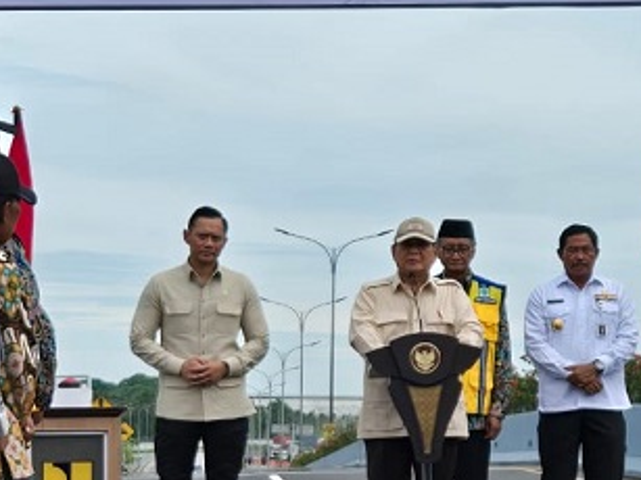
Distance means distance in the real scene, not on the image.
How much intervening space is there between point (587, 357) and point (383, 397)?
6.40 ft

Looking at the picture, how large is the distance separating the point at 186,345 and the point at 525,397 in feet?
133

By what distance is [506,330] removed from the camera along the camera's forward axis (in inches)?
461

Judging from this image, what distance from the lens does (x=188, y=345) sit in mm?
10754

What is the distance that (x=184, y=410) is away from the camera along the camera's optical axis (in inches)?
418

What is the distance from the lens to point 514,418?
39.6 meters

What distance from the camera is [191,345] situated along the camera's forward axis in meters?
10.7

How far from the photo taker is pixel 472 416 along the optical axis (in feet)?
36.2

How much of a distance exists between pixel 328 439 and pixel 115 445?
54.9m

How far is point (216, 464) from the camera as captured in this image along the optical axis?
35.0ft

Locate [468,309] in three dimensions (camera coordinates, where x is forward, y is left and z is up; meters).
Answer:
(10.65, -0.88, -0.41)

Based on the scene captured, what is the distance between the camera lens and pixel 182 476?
10.8 meters

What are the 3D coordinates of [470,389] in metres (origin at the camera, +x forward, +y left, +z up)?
(11.00, -0.92, -0.91)

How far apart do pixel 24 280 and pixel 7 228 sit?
10.5 inches

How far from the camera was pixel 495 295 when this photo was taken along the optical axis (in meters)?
11.6

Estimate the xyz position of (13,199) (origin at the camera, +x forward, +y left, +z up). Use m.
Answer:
(7.02, 1.17, 0.15)
